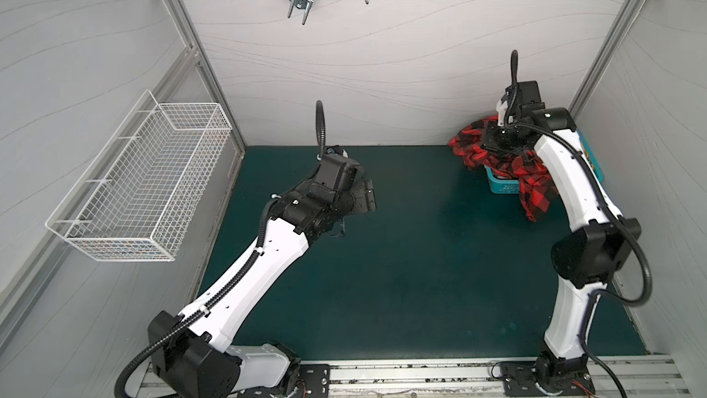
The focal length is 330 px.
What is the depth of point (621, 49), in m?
0.953
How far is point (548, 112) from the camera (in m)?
0.619
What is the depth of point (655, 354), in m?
0.837
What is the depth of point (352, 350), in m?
0.802
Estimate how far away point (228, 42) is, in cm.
95.7
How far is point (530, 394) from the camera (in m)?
0.739
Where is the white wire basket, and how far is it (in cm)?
(125, 201), 67.4 cm
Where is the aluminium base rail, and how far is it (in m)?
(355, 385), 0.761 m
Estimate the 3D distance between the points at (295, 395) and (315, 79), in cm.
86.3
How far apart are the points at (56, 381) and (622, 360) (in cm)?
115.2
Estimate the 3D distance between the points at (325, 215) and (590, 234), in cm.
40.8
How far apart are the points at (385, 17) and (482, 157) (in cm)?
46.3
